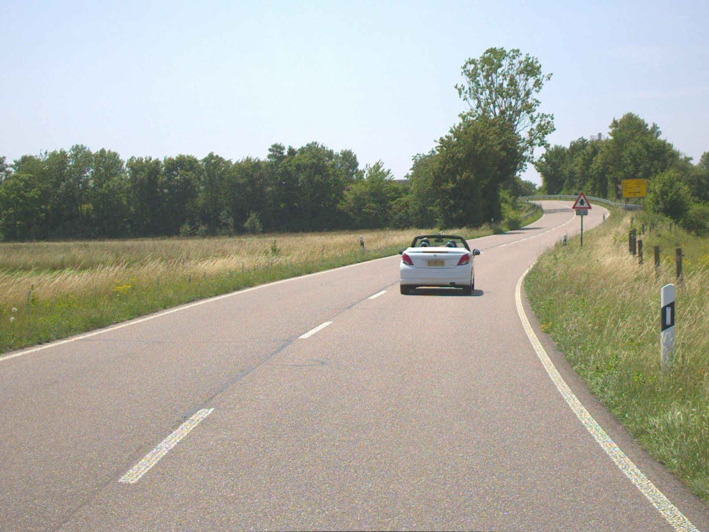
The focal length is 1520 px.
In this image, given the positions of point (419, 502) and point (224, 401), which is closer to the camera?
point (419, 502)

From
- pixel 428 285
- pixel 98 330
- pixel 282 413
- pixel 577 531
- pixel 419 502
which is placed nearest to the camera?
pixel 577 531

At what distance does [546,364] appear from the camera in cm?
1748

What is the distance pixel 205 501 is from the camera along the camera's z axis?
343 inches

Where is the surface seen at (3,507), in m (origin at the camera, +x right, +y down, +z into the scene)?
(-1.96, 1.34, 8.50)

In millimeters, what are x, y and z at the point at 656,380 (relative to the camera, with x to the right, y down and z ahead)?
(2536, 954, 12716)

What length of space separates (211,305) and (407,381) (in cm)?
1463

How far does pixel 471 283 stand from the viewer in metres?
34.1

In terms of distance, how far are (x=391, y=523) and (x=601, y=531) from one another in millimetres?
1117

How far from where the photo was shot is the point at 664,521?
330 inches

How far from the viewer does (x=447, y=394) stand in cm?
1430

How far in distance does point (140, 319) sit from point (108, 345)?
17.4ft

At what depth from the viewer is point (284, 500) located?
8819 millimetres

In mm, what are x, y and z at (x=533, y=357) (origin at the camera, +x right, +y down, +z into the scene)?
(2149, 1095, 18207)

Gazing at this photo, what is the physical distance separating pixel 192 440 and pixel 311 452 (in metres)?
1.01

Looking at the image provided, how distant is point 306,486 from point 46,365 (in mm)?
8510

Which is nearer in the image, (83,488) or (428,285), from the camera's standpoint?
(83,488)

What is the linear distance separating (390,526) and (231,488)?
140 cm

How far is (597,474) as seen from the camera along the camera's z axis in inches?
387

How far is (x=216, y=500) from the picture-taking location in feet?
28.8

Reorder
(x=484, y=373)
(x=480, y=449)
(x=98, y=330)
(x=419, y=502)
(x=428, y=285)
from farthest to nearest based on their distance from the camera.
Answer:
(x=428, y=285), (x=98, y=330), (x=484, y=373), (x=480, y=449), (x=419, y=502)

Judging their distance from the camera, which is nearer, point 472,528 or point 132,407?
point 472,528

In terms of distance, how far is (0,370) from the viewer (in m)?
16.6
